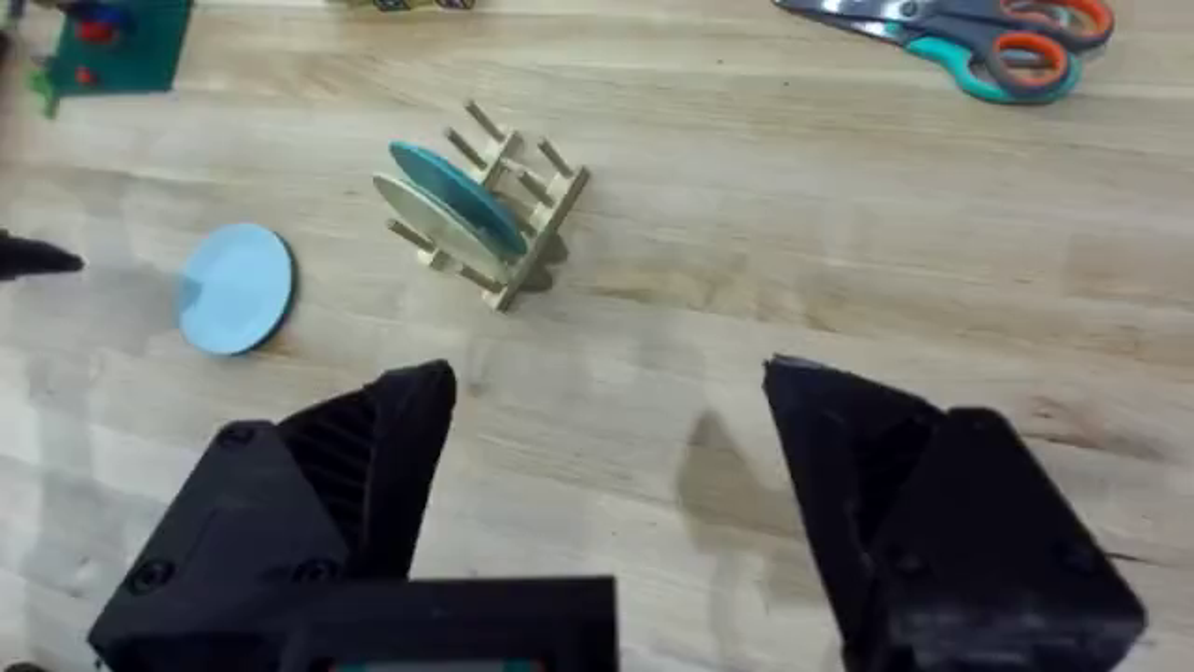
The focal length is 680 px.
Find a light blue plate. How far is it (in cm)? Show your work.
Location: (237, 277)
Edge pixels: (235, 224), (235, 351)
Apparent span = 351 − 224 = 127 px
Physical span ≈ 11.4 cm
Depth = focal length × physical span ÷ apparent span = 680 × 11.4 ÷ 127 = 61.0 cm
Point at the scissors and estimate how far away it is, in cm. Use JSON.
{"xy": [1021, 38], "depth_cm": 43.9}
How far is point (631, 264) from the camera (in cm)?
50.0
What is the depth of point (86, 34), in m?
0.671
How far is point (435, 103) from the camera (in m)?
0.576
